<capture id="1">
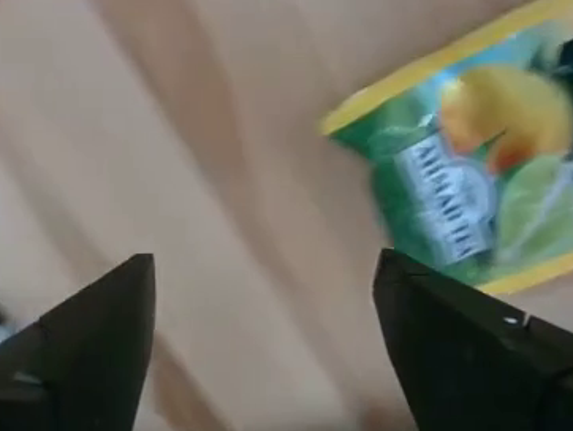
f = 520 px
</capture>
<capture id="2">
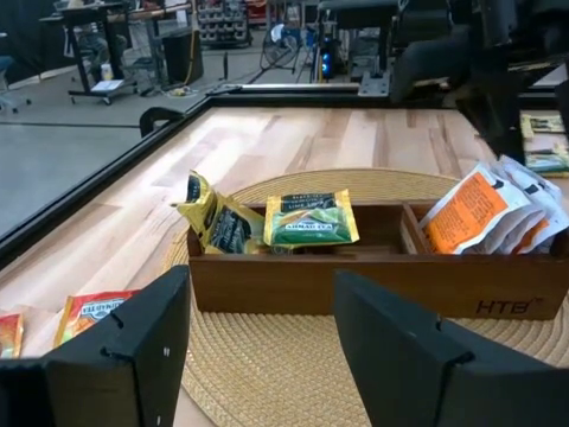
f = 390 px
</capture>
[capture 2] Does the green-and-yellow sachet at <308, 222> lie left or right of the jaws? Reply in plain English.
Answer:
My answer: right.
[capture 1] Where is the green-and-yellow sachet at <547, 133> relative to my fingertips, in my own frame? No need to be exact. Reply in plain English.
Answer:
0.06 m right, 0.03 m up and 0.02 m forward in the gripper frame.
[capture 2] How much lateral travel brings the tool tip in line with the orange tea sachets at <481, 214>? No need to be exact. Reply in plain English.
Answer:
For the orange tea sachets at <481, 214>: 0.15 m right.
